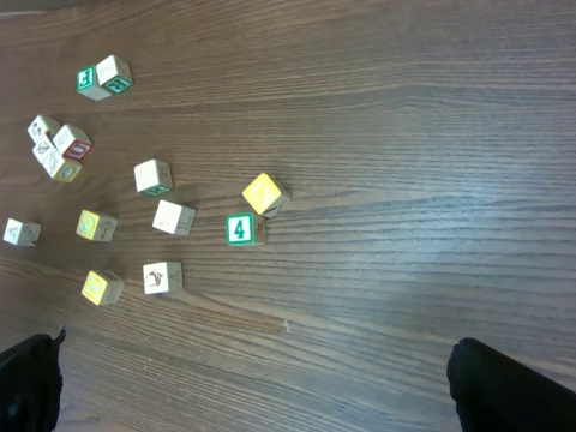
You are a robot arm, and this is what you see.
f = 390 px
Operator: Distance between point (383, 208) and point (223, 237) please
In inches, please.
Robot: Close to 6.6 in.
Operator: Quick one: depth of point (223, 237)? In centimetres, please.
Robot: Depth: 41.3 cm.
